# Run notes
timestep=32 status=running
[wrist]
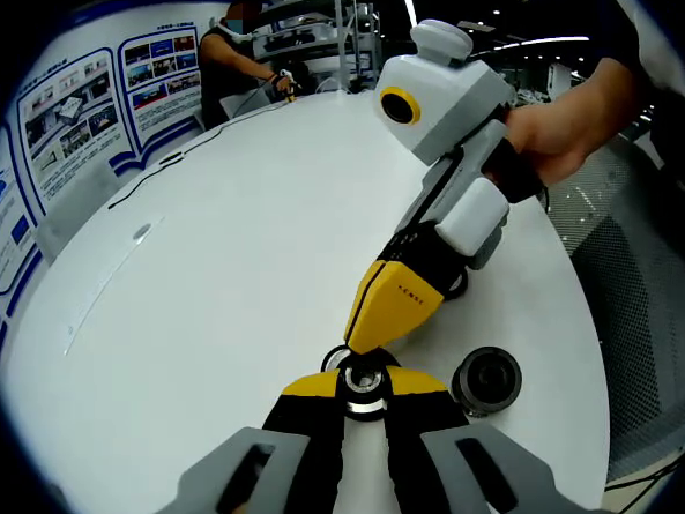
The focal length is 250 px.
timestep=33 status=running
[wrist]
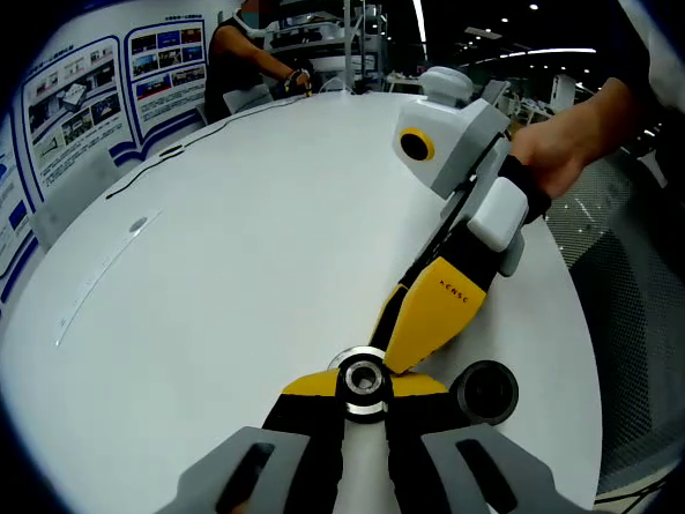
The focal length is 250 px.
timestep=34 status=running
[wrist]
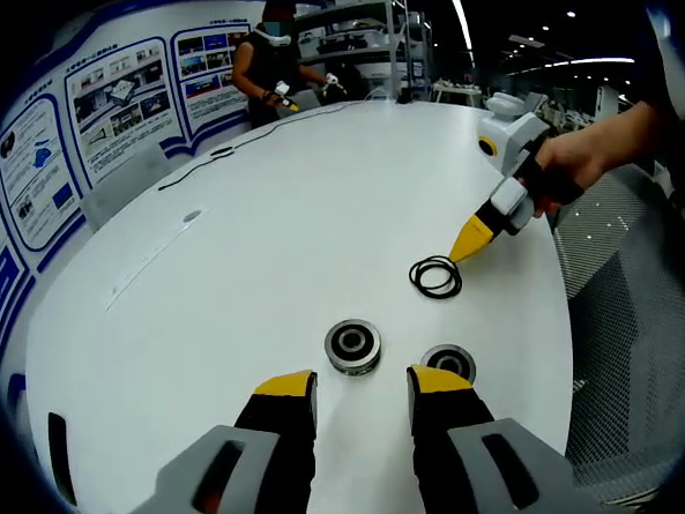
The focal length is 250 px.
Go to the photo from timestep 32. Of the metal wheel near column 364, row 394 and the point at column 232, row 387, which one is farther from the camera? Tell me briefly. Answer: The point at column 232, row 387 sits farther back.
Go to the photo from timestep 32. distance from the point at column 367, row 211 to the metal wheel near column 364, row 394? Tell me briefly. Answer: They're about 19.0 cm apart.
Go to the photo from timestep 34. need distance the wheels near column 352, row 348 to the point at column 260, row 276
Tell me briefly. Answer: I'd say 14.6 cm.
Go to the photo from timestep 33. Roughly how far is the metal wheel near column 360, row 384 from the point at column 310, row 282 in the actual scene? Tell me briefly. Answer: Around 9.6 cm.
